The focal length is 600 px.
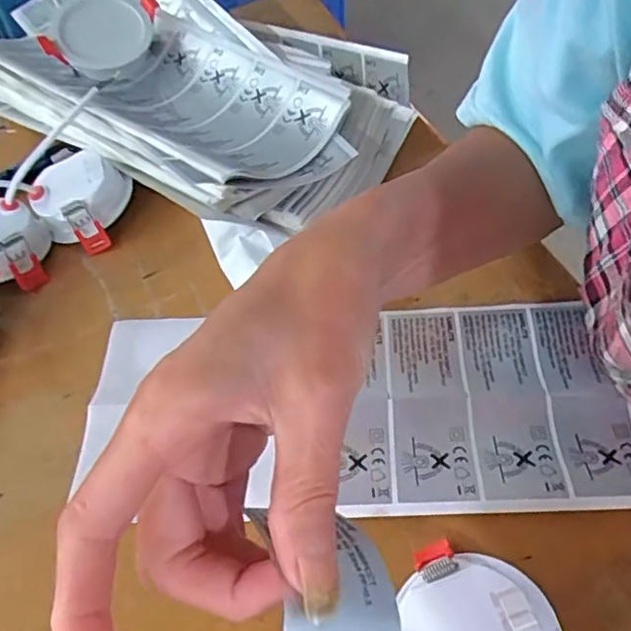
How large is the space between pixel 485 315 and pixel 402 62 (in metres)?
0.20

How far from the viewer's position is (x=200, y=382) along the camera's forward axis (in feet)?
0.54

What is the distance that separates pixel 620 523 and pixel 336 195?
27.0 centimetres

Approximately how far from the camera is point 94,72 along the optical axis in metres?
0.46

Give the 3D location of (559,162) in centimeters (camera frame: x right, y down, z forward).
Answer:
(12.0, -7.5, 29.4)

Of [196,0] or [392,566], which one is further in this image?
[196,0]

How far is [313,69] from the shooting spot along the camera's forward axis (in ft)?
1.45

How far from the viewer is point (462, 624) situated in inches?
9.50

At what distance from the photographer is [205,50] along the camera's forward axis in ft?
1.53

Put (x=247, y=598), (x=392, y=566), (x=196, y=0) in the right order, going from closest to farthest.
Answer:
(x=247, y=598), (x=392, y=566), (x=196, y=0)

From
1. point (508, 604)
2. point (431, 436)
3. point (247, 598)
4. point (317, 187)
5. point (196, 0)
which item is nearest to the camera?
point (247, 598)

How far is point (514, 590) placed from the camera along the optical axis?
241 mm

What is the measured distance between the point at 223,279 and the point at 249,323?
0.24 meters

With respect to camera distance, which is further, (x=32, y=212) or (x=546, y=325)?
(x=32, y=212)

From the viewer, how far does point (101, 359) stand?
1.209 feet

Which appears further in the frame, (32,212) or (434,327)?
(32,212)

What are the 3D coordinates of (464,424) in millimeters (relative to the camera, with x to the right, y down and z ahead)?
(80, 58, 320)

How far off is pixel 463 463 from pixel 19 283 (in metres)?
0.30

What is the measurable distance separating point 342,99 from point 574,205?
17.6 centimetres

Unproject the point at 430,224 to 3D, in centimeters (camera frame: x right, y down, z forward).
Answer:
(4.9, -3.9, 25.5)

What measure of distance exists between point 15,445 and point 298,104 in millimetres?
281

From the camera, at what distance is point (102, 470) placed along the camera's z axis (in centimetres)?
16.2

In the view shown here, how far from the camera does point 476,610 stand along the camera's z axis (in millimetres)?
242
